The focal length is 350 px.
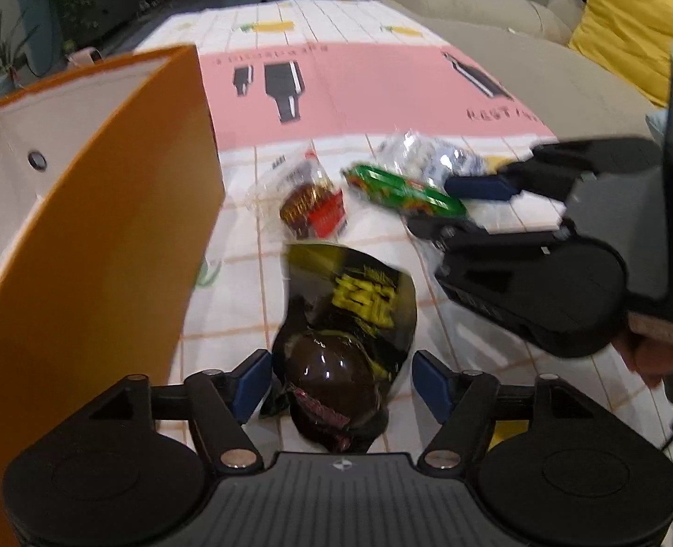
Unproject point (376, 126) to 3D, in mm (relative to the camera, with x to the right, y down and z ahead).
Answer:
(37, -138, 304)

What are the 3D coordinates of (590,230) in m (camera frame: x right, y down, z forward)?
(0.101, -0.018, 0.111)

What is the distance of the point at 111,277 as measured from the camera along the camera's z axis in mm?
112

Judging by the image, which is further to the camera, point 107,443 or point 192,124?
point 192,124

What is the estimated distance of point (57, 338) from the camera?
80 millimetres

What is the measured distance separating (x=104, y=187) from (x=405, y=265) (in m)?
0.169

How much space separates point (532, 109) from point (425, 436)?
423 mm

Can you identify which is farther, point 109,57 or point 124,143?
point 109,57

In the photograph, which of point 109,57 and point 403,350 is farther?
point 109,57

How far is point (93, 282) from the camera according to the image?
101 millimetres

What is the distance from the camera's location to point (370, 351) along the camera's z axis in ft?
0.462

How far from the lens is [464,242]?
0.151 m

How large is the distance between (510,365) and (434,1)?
3.142 feet

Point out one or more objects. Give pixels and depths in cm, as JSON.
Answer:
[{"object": "orange box", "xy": [107, 262], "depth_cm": 10.9}, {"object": "dark egg pouch", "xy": [347, 337], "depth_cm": 14.0}]

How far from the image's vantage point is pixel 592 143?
139 millimetres

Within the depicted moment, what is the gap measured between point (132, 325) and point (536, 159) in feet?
0.722

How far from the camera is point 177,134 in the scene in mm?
154

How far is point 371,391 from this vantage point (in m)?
0.133
